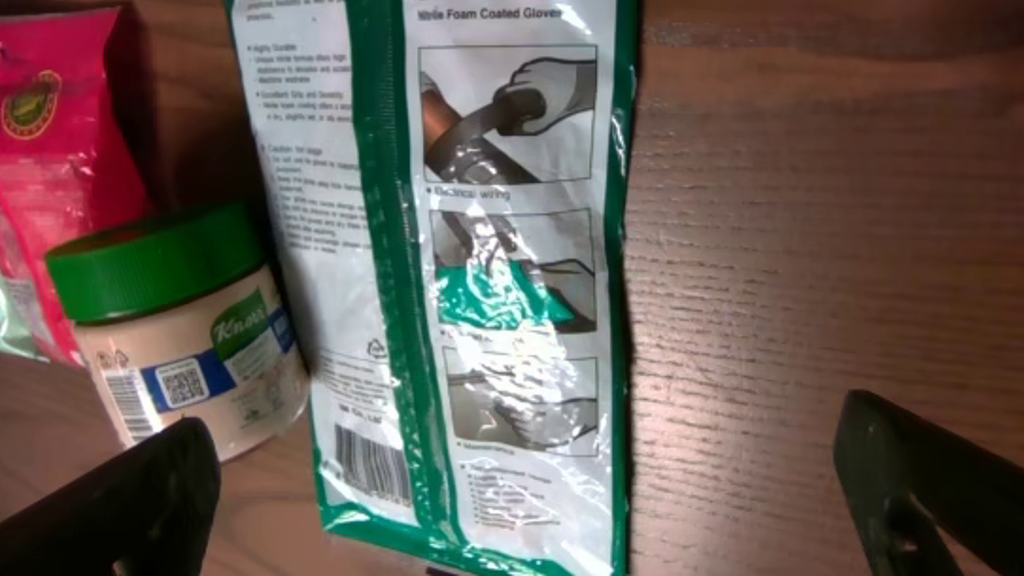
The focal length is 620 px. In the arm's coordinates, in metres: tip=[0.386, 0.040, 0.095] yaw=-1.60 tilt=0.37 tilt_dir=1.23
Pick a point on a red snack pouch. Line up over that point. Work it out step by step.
Red snack pouch: at (21, 125)
Going straight down, the gripper lands at: (629, 246)
Gap right in the picture: about -0.224 m
Gap up in the picture: about 0.029 m
Picture right, in the arm's axes = (cos(yaw), sin(yaw)) = (cos(-1.60), sin(-1.60)) = (-0.029, -1.000)
Picture up, in the arm's axes = (-sin(yaw), cos(yaw)) = (1.000, -0.029)
Move = gap right * picture right + gap up * picture up = -0.224 * (-0.029, -1.000) + 0.029 * (1.000, -0.029) = (0.035, 0.223) m
Goal = tip + move = (0.386, 0.040) + (0.035, 0.223) = (0.421, 0.263) m
Distance to move = sqrt(0.035^2 + 0.223^2) = 0.226 m
Lined up before moving (within 0.02 m)? 0.226 >= 0.02, so no
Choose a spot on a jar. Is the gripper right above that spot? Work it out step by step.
Jar: at (169, 295)
Going straight down, the gripper lands at: (629, 246)
Gap right in the picture: about -0.137 m
Gap up in the picture: about -0.018 m
Picture right, in the arm's axes = (cos(yaw), sin(yaw)) = (cos(-1.60), sin(-1.60)) = (-0.029, -1.000)
Picture up, in the arm's axes = (-sin(yaw), cos(yaw)) = (1.000, -0.029)
Move = gap right * picture right + gap up * picture up = -0.137 * (-0.029, -1.000) + (-0.018) * (1.000, -0.029) = (-0.014, 0.138) m
Goal = tip + move = (0.386, 0.040) + (-0.014, 0.138) = (0.372, 0.178) m
Distance to move = sqrt((-0.014)^2 + 0.138^2) = 0.139 m
Lined up (within 0.02 m)? 0.139 >= 0.02, so no
